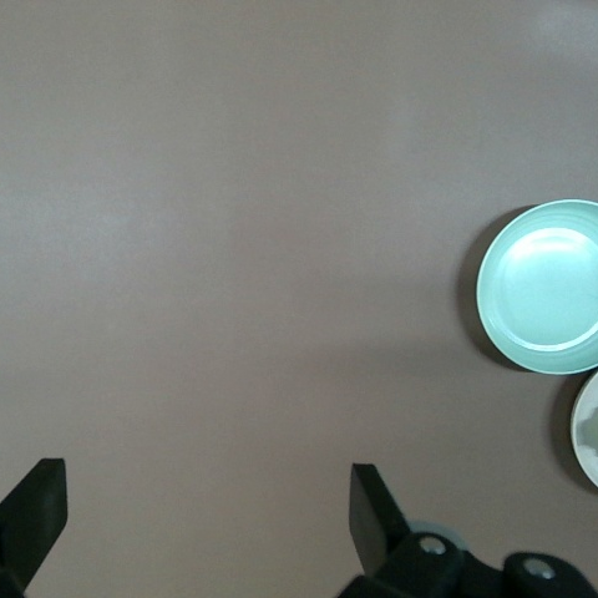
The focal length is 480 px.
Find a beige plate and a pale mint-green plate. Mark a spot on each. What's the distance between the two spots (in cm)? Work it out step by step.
Beige plate: pixel (594, 462), depth: about 57.8 cm
Pale mint-green plate: pixel (556, 285), depth: about 56.0 cm
Gap in the image plane: about 22.1 cm
Depth gap = 57.8 - 56.0 = 1.8 cm
Total distance = sqrt(gap in the image plane^2 + depth gap^2) = sqrt(22.1^2 + 1.8^2) = 22.2 cm
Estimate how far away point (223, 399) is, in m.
0.588
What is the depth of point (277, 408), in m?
0.588
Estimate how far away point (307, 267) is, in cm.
56.9
